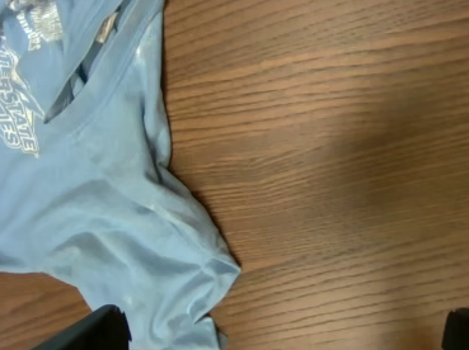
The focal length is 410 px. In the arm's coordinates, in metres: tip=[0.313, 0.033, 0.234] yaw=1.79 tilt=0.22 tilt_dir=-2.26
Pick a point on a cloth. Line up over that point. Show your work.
Cloth: at (29, 187)
Spot straight below the gripper: (328, 146)
Offset right in the picture ≈ -0.275 m
Offset up in the picture ≈ -0.048 m
Picture right, in the arm's axes = (cos(yaw), sin(yaw)) = (cos(1.79), sin(1.79)) = (-0.217, 0.976)
Picture up, in the arm's axes = (-sin(yaw), cos(yaw)) = (-0.976, -0.217)
Move = offset right · picture right + offset up · picture up = -0.275 · (-0.217, 0.976) + (-0.048) · (-0.976, -0.217) = (0.107, -0.258) m
Goal = tip + move = (0.313, 0.033) + (0.107, -0.258) = (0.420, -0.225) m
Distance to move = √(0.107² + (-0.258)²) = 0.279 m
Lined up before the move (within 0.02 m)? 0.279 ≥ 0.02, so no
